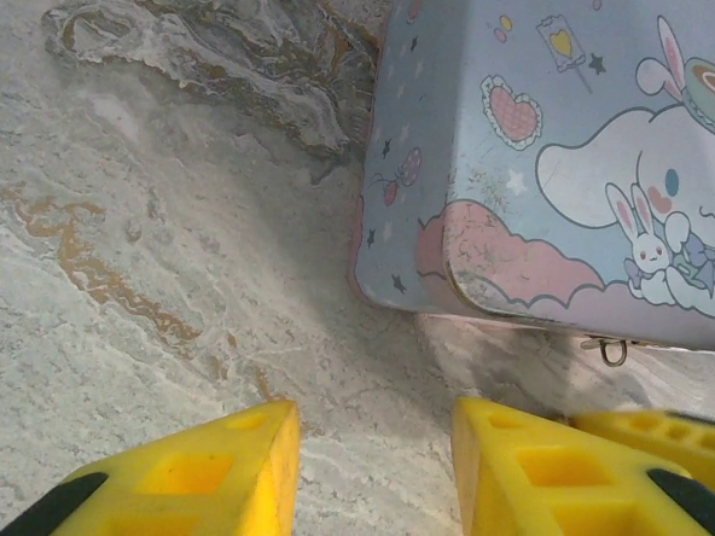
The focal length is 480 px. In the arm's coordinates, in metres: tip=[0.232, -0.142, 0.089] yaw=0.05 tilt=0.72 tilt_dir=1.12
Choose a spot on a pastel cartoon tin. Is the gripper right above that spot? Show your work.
Pastel cartoon tin: pixel (579, 138)
Going straight down, the gripper lands at: (287, 383)
Gap right in the picture ≈ 0.058 m
Gap up in the picture ≈ 0.067 m
Picture right, in the arm's axes = (cos(yaw), sin(yaw)) = (cos(0.05), sin(0.05)) = (0.999, 0.050)
Picture up, in the arm's axes = (-sin(yaw), cos(yaw)) = (-0.050, 0.999)
Move = gap right * picture right + gap up * picture up = 0.058 * (0.999, 0.050) + 0.067 * (-0.050, 0.999) = (0.055, 0.070) m
Goal = tip + move = (0.232, -0.142) + (0.055, 0.070) = (0.287, -0.072) m
Length of the move = sqrt(0.055^2 + 0.070^2) = 0.089 m
Lined up (within 0.02 m)? 0.089 >= 0.02, so no
